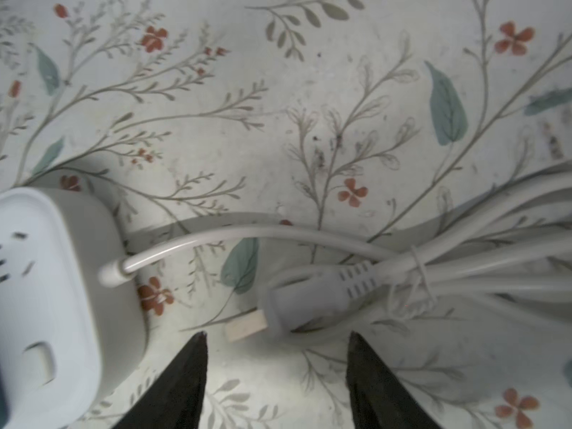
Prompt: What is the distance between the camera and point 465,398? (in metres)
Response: 0.10 meters

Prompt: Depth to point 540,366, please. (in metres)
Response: 0.10 meters

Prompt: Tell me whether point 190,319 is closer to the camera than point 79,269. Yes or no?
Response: No

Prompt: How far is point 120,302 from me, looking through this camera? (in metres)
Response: 0.11 meters

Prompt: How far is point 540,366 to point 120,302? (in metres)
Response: 0.18 meters

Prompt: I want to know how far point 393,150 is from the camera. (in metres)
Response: 0.11 meters

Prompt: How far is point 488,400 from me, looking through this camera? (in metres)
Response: 0.10 meters

